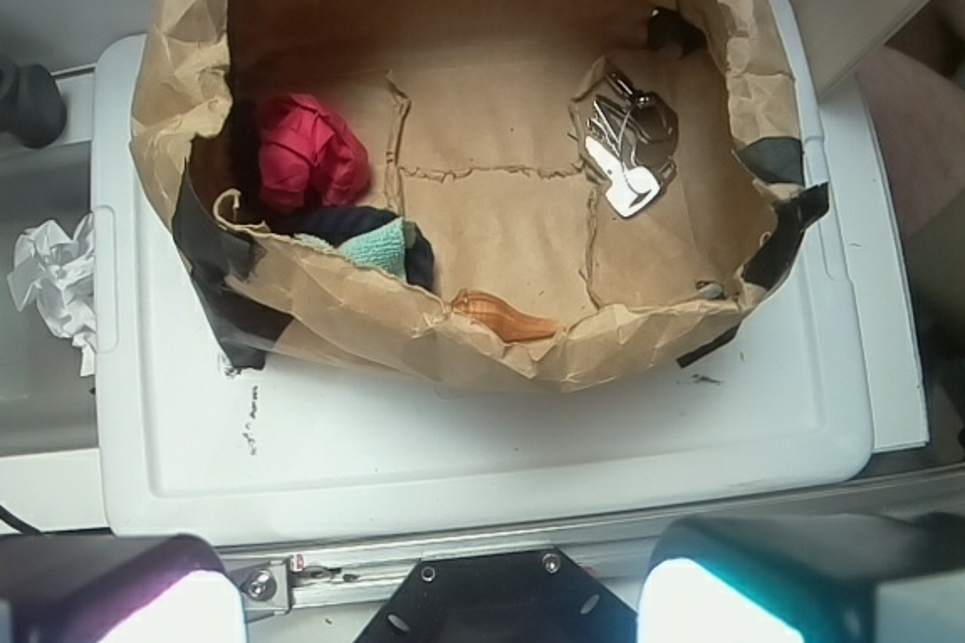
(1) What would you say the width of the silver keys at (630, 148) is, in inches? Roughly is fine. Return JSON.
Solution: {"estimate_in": 2}
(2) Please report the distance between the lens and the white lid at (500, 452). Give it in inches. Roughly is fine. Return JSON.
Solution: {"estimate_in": 11}
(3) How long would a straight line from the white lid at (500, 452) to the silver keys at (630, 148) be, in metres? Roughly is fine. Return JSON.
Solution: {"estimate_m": 0.18}
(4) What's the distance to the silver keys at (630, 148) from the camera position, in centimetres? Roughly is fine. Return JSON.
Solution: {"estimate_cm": 29}
